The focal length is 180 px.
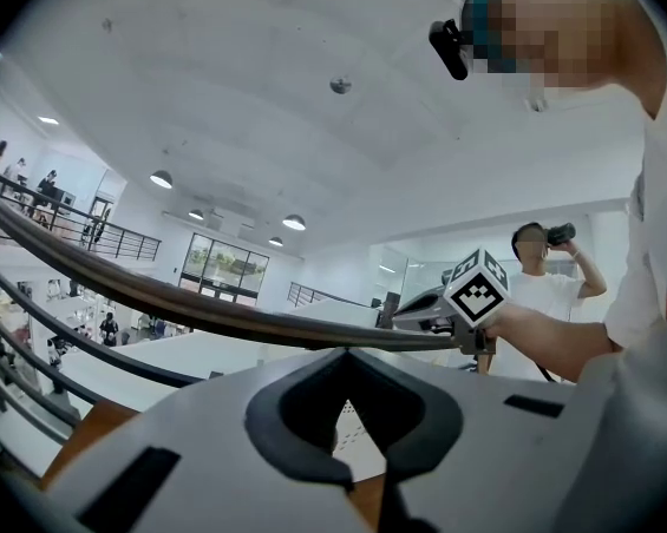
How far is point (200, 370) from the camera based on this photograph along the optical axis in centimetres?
154.7

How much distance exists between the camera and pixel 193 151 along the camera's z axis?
137.43 inches

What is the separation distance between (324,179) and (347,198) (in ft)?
2.881

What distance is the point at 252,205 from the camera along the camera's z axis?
623.1 centimetres

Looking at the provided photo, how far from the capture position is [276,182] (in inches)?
178.96

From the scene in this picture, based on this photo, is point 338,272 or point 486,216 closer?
point 486,216

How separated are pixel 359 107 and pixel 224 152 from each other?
3.422 meters

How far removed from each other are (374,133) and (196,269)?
25.222ft

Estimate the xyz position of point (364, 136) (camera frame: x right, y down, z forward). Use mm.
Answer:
(505, -2260, 2626)

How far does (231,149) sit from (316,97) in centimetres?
257.9

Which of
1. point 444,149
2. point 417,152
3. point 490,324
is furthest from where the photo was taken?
point 417,152

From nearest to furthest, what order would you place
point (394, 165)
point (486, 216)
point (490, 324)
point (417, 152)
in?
1. point (490, 324)
2. point (486, 216)
3. point (417, 152)
4. point (394, 165)

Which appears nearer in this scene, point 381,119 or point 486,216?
point 486,216

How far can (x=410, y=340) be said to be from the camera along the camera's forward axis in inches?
26.09

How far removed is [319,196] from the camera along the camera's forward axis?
190.74 inches

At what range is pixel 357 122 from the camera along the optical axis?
2.377m

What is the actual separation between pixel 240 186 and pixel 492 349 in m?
6.400

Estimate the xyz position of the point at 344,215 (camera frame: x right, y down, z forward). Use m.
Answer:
(0.272, -1.354, 4.559)

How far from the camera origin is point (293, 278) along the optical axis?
7439 millimetres

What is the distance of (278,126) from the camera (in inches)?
108.96

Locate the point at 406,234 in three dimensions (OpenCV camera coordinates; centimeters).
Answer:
(109.6, -48.8, 251.3)

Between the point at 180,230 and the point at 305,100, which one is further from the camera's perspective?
the point at 180,230

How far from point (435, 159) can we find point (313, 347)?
9.919 feet
